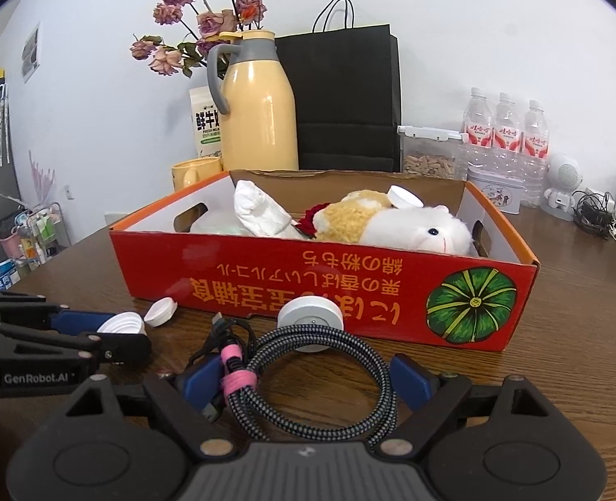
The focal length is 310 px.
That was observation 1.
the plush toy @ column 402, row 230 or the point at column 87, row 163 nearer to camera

the plush toy @ column 402, row 230

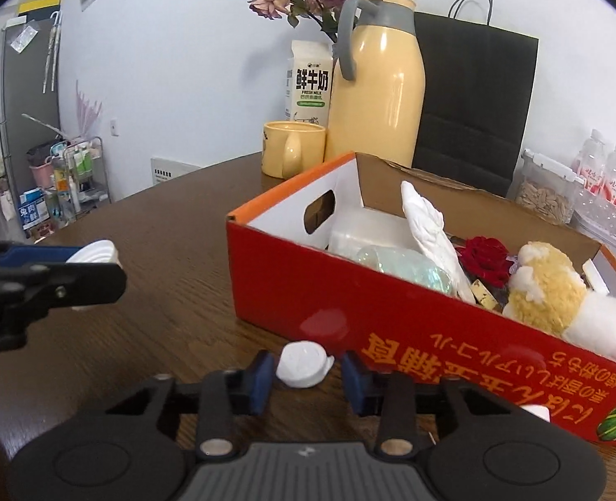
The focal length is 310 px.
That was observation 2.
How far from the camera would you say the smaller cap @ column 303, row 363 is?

15.5 centimeters

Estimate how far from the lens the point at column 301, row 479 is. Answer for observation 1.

4.3 centimeters

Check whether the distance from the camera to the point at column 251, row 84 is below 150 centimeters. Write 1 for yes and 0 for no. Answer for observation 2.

1

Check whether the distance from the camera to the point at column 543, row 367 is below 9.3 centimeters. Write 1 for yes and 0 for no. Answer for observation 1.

0

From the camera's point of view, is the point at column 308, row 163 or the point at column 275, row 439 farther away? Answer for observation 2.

the point at column 308, row 163

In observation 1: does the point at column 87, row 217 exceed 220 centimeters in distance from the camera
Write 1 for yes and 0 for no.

0

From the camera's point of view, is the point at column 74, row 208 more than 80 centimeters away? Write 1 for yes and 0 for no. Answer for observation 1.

1

